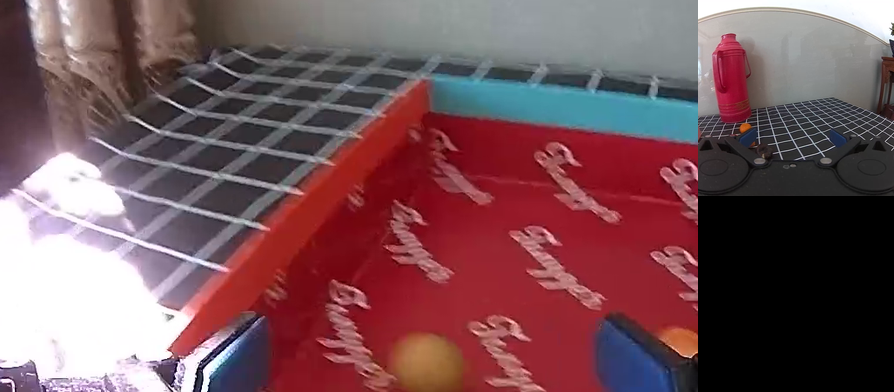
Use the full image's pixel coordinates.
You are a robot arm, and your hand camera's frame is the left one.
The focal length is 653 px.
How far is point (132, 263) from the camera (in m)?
0.306
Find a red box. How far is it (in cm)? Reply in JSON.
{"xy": [297, 227], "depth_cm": 24.2}
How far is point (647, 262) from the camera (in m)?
0.289
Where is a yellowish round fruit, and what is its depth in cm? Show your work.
Location: (429, 368)
Edge pixels: (398, 388), (459, 350)
Span in pixels = √((459 - 398)² + (388 - 350)²) = 72 px
Actual span ≈ 2.5 cm
Depth = focal length · actual span / span in pixels = 653 · 2.5 / 72 = 22.7 cm
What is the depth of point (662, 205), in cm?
33.1
